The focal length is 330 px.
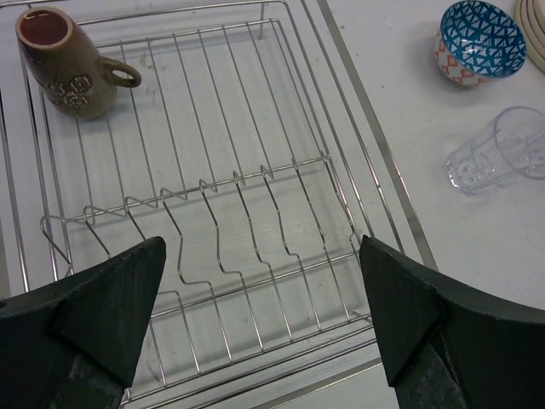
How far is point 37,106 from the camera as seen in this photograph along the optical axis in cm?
36.3

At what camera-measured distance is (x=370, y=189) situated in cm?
39.8

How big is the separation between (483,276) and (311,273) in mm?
210

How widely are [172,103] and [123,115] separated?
0.056m

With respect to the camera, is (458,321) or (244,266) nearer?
(458,321)

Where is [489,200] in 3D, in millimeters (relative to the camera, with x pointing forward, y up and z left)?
(418, 8, -269)

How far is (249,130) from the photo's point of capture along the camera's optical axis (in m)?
0.394

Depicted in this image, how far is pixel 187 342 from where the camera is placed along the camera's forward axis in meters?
0.322

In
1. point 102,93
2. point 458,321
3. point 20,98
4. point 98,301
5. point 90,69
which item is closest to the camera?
point 458,321

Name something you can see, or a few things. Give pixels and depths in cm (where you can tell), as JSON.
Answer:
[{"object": "glass", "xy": [502, 152]}, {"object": "bowl", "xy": [479, 41], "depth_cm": 45.4}]

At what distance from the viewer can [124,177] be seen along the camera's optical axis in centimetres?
35.7

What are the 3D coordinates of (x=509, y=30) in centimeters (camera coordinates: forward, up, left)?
(42.9, 23.1, -30.3)

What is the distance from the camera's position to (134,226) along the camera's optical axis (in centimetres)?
34.4

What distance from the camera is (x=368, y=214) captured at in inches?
15.29

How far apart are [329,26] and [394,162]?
0.692 feet

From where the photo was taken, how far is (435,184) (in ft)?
1.354

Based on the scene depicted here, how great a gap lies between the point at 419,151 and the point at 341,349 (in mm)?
260

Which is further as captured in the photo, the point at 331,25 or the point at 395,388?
the point at 331,25
